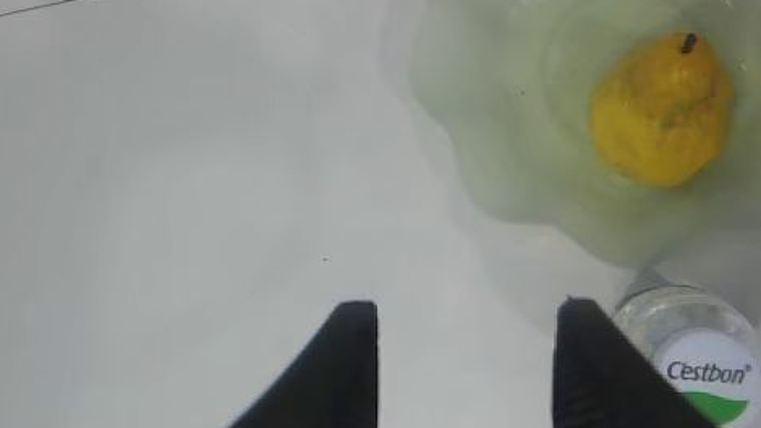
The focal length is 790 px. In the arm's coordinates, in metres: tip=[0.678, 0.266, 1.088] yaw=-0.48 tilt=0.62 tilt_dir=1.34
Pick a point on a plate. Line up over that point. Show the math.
Plate: at (491, 28)
Going straight down, the gripper lands at: (555, 345)
Gap right in the image ~ -0.031 m
Gap up in the image ~ 0.170 m
Image right, in the arm's axes = (cos(yaw), sin(yaw)) = (cos(-0.48), sin(-0.48)) = (0.887, -0.462)
Image up, in the arm's axes = (-sin(yaw), cos(yaw)) = (0.462, 0.887)
Move = gap right * image right + gap up * image up = -0.031 * (0.887, -0.462) + 0.170 * (0.462, 0.887) = (0.051, 0.165) m
New position = tip + move = (0.678, 0.266) + (0.051, 0.165) = (0.729, 0.431) m
Distance to move = sqrt(0.051**2 + 0.165**2) = 0.173 m
Lined up to begin with (within 0.02 m)? 0.173 >= 0.02, so no
